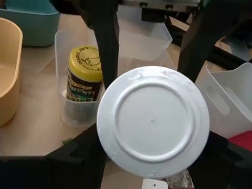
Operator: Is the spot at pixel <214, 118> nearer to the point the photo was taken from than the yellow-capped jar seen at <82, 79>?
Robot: no
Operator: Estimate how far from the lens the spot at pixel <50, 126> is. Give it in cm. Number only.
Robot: 24.5
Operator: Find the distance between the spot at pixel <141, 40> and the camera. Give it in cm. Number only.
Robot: 36.4
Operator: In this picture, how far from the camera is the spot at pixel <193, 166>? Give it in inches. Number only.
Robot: 3.2
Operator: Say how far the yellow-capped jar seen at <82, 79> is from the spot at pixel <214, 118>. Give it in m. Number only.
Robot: 0.259
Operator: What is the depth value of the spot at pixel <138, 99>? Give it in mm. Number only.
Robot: 68
